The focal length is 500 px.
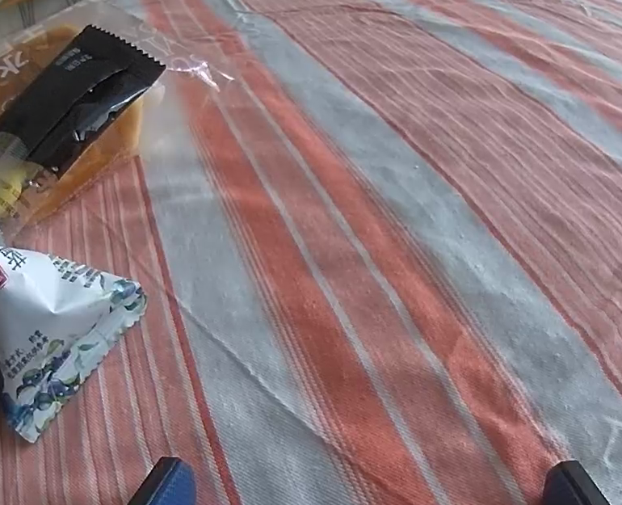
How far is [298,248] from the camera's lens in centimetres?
17.1

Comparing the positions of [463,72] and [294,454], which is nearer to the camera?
[294,454]

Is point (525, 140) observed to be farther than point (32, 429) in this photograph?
Yes

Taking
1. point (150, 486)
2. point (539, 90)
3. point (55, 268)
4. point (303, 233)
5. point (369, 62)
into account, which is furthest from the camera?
point (369, 62)

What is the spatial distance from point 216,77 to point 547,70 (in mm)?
194

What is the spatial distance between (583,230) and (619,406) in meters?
0.073

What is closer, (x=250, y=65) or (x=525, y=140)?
(x=525, y=140)

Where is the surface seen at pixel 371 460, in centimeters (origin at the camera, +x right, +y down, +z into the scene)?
(1.5, 5.2, 11.6)

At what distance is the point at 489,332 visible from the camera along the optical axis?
5.48 inches

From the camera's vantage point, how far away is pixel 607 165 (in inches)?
7.67

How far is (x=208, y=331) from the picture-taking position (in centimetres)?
15.0

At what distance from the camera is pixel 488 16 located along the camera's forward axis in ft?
1.085

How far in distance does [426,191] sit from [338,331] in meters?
0.072

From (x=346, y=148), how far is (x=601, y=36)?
26.0 centimetres

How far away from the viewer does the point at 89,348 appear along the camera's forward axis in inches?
5.60

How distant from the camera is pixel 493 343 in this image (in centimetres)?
13.7

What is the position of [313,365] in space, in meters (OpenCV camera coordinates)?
(0.000, 0.032, 0.138)

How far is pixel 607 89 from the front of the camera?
0.814 feet

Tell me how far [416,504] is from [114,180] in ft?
0.602

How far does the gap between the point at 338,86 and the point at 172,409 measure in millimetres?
186

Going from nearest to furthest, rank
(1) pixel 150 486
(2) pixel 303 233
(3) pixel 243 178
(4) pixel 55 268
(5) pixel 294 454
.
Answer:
(1) pixel 150 486
(5) pixel 294 454
(4) pixel 55 268
(2) pixel 303 233
(3) pixel 243 178

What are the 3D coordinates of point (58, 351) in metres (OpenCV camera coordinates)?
(-0.076, 0.027, 0.134)

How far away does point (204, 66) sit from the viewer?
291 millimetres
